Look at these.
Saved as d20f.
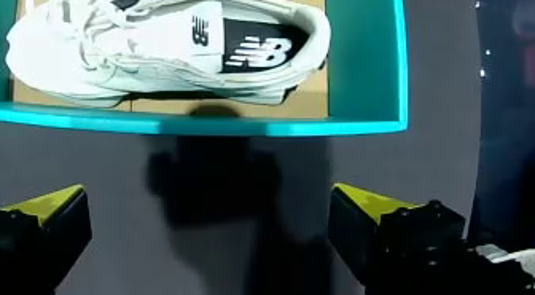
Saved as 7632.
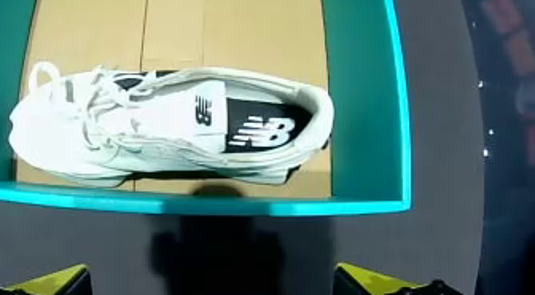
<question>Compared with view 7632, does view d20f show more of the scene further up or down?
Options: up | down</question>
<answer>down</answer>
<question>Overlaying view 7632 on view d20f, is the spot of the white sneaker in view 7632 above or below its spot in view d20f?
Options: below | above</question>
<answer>below</answer>
